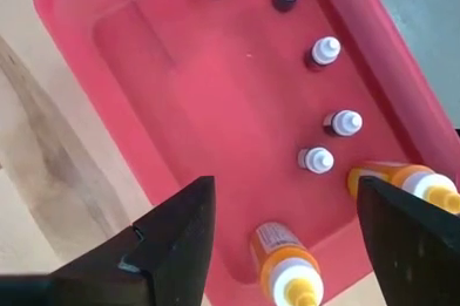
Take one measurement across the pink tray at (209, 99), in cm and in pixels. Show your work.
Real span: about 21.0 cm
Edges: (133, 170), (388, 18)
Span in the image = sqrt((388 - 133)^2 + (170 - 18)^2) = 297 px
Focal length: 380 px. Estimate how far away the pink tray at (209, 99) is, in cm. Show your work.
Distance = focal length * real span / span in the image = 380 * 21.0 / 297 = 26.9 cm
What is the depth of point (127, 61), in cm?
28.7
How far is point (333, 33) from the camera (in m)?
0.306
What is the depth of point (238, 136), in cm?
29.5
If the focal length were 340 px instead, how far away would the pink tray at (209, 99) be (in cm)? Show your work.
Distance = focal length * real span / span in the image = 340 * 21.0 / 297 = 24.0 cm
